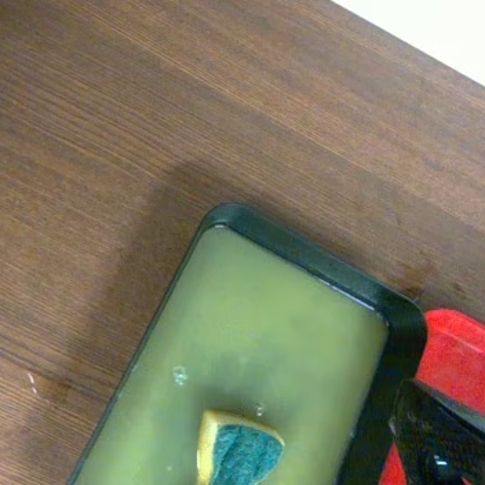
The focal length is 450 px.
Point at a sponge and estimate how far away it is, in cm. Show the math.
Location: (240, 445)
Edge pixels: (198, 452), (275, 463)
Size in the image = sqrt((275 - 198)^2 + (463 - 452)^2) = 78 px
True size ≈ 5.3 cm
Depth = focal length * true size / size in the image = 450 * 5.3 / 78 = 30.6 cm
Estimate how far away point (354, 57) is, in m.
0.425
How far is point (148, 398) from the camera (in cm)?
32.0
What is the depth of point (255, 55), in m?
0.405
